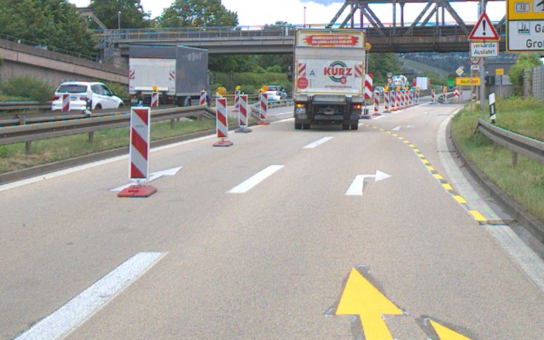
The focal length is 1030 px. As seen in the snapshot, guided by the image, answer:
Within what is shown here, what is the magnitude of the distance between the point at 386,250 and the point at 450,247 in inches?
27.0

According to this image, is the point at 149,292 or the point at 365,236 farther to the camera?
the point at 365,236

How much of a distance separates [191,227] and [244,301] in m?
4.23

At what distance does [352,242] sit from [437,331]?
13.6 feet

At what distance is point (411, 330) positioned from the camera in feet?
22.8

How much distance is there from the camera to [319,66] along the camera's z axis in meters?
36.4

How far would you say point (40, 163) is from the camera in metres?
19.9

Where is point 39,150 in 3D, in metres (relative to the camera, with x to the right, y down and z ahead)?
(-4.67, -0.39, 21.51)

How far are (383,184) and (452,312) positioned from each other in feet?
32.7

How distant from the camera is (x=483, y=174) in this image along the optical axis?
18196mm

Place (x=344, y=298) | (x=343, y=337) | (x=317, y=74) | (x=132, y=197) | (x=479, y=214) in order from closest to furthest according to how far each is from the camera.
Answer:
(x=343, y=337), (x=344, y=298), (x=479, y=214), (x=132, y=197), (x=317, y=74)

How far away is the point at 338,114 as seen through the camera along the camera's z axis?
36.9 m

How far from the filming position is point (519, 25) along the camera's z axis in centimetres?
2310

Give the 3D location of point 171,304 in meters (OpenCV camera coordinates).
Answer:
(-0.74, 0.95, 7.91)

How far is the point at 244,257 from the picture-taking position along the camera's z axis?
10059 mm

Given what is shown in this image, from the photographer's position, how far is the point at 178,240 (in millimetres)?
11166

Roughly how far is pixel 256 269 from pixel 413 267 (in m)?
1.42

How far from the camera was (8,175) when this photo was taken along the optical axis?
17932 millimetres

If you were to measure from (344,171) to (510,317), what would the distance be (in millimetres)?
12925

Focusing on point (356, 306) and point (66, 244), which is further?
point (66, 244)

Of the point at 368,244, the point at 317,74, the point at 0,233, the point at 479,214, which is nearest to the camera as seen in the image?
the point at 368,244

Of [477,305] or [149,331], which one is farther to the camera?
[477,305]

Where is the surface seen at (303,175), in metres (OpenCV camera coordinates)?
(0.60, 0.09, 19.36)
